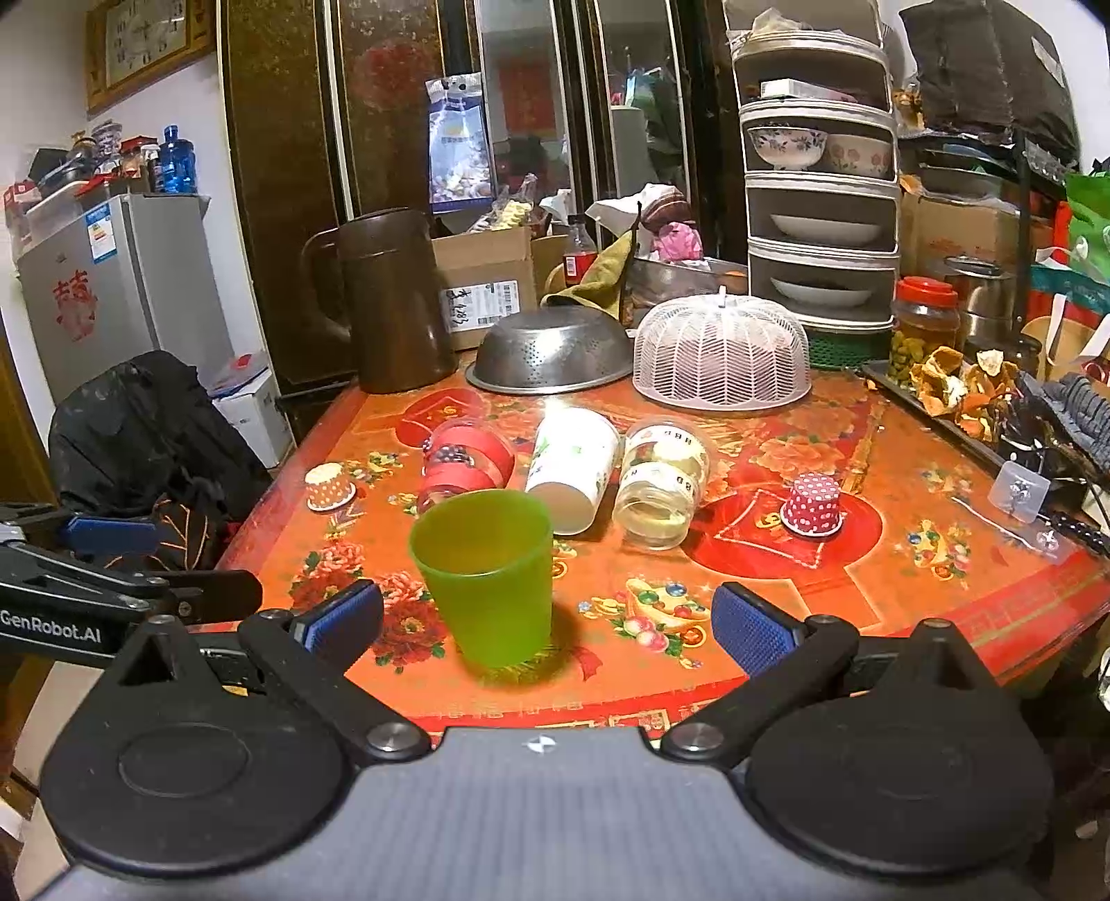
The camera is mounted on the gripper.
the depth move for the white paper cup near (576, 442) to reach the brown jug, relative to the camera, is farther
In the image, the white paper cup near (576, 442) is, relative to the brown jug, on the right.
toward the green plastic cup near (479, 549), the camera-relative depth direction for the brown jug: closer
